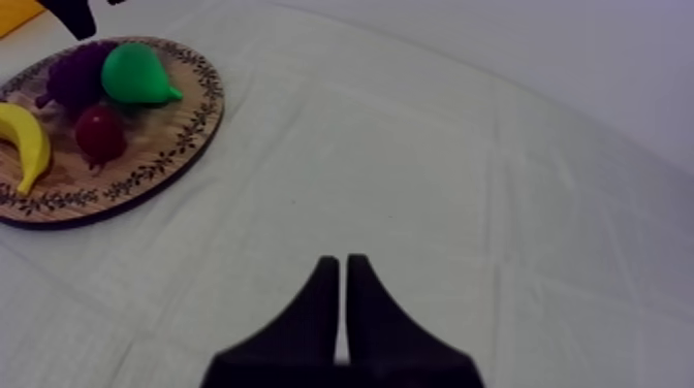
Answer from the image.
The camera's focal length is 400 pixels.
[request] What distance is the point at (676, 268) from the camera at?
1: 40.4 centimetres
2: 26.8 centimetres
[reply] 1: 40.4 centimetres
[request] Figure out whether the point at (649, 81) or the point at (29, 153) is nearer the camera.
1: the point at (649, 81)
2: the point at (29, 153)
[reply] 2: the point at (29, 153)
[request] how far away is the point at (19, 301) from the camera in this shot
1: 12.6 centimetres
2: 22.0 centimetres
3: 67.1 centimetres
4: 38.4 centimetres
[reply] 2: 22.0 centimetres
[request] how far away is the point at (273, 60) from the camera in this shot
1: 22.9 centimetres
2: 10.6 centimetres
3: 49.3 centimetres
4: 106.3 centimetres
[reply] 3: 49.3 centimetres
